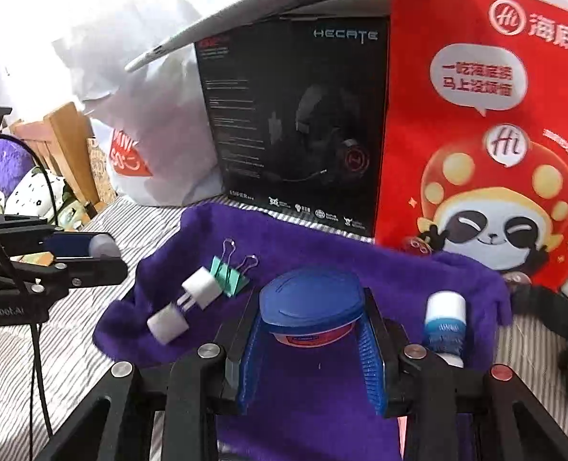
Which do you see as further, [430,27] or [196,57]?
[196,57]

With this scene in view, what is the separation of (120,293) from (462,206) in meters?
0.378

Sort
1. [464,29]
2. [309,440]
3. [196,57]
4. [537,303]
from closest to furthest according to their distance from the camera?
[464,29], [309,440], [537,303], [196,57]

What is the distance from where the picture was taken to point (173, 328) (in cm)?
24.5

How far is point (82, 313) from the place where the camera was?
0.962 feet

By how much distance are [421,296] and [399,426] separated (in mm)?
125

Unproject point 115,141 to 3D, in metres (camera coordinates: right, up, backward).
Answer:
(-0.230, 0.116, -0.336)

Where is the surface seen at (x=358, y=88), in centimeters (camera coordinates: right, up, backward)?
(6.1, 12.0, -21.9)

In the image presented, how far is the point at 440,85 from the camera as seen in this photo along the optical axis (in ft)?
0.558

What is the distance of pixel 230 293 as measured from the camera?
0.284 m

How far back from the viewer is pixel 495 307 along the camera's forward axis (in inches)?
7.72

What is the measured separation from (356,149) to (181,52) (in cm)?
26.5

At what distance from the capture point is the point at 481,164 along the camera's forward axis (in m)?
0.187

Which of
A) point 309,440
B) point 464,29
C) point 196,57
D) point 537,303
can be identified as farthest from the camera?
point 196,57

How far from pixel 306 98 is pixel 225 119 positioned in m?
0.109

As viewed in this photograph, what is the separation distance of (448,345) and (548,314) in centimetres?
13.9

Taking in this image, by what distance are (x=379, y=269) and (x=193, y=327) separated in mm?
188

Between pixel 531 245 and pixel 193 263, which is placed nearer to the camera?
pixel 531 245

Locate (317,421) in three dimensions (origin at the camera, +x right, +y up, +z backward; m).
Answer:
(0.022, -0.147, -0.190)

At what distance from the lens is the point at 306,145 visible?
286mm

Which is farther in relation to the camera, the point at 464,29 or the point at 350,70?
the point at 350,70

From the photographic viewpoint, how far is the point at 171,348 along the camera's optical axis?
0.249 meters

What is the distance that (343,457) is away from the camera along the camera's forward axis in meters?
0.165
